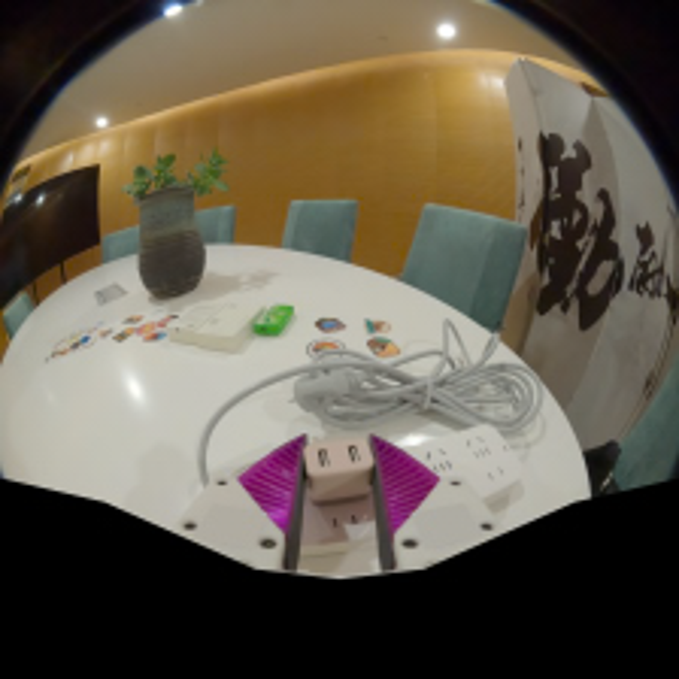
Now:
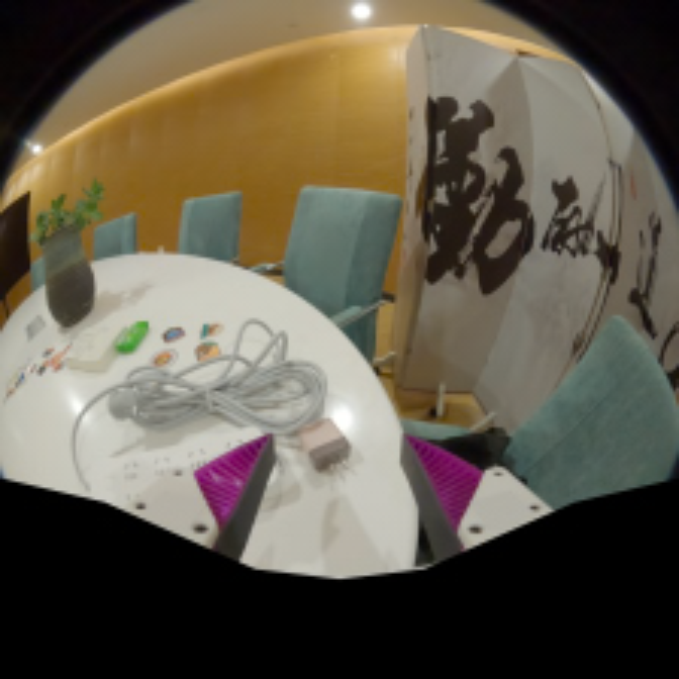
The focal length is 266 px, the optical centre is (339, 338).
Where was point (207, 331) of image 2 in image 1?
[373, 327]
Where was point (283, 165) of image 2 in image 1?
[384, 181]
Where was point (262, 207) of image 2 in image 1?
[360, 221]
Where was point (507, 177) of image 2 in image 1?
[604, 218]
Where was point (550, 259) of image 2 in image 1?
[634, 300]
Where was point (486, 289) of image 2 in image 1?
[583, 325]
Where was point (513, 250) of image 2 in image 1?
[607, 289]
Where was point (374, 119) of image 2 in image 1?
[473, 144]
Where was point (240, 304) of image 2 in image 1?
[397, 307]
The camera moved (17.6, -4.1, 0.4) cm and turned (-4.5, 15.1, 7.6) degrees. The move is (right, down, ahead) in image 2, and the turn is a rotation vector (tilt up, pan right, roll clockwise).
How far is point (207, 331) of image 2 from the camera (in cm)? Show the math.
In image 1: (373, 327)
Lens distortion: too large to triangulate
Depth: about 44.7 cm
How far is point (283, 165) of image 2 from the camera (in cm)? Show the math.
In image 1: (384, 181)
Lens distortion: too large to triangulate
Depth: about 205.7 cm
